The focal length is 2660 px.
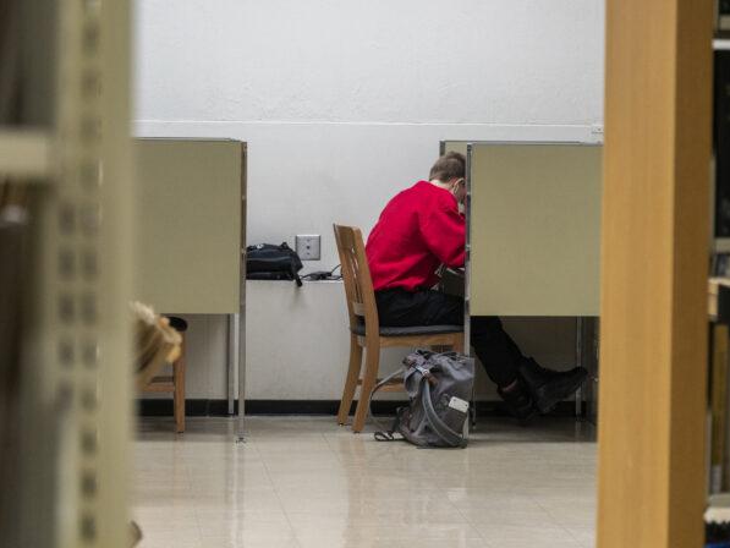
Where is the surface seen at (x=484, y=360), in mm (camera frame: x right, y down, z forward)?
(537, 387, 11944)

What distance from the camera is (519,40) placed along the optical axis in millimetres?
12850

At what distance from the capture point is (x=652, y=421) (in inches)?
170

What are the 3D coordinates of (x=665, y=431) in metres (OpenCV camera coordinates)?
(0.47, 0.24, 4.14)

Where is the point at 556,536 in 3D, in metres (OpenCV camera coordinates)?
(0.56, 0.76, 7.73)

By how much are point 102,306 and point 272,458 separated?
8142 millimetres

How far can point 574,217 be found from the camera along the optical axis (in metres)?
11.3

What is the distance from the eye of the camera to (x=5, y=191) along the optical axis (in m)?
3.08

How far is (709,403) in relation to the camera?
416 centimetres

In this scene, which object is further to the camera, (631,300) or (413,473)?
(413,473)

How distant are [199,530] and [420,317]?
146 inches

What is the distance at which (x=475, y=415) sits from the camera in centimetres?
1235

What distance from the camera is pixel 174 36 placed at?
1256cm

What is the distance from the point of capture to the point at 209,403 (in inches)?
489

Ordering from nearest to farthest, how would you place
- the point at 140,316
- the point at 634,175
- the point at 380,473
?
the point at 140,316
the point at 634,175
the point at 380,473

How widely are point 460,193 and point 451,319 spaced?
2.11 ft

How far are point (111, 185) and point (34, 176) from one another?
0.10 m

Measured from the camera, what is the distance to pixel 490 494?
898 centimetres

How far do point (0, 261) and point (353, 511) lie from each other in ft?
20.2

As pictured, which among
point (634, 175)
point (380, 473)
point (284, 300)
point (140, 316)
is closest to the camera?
point (140, 316)

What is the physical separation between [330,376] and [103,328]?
34.1 feet

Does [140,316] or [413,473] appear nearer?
[140,316]

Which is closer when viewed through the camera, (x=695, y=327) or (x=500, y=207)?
(x=695, y=327)
